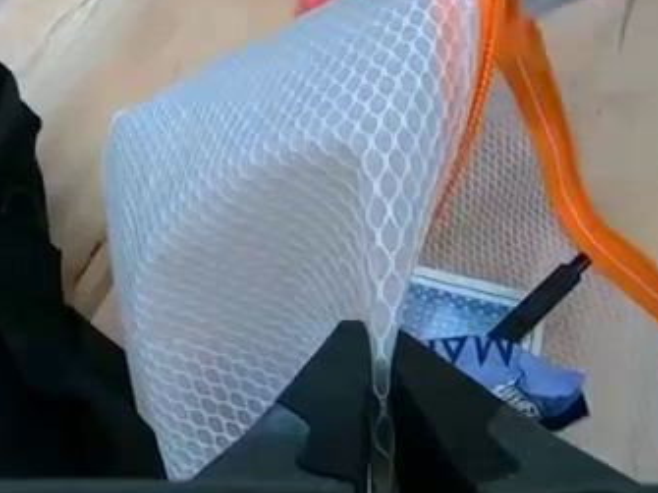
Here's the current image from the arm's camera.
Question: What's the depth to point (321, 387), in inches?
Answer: That's 3.1 in.

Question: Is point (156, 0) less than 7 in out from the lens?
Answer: Nope.

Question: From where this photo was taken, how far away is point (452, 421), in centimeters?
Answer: Looks like 7.1 cm.

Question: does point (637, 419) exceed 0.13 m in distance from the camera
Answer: Yep.

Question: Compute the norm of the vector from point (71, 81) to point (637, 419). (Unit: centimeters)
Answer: approx 32.8 cm

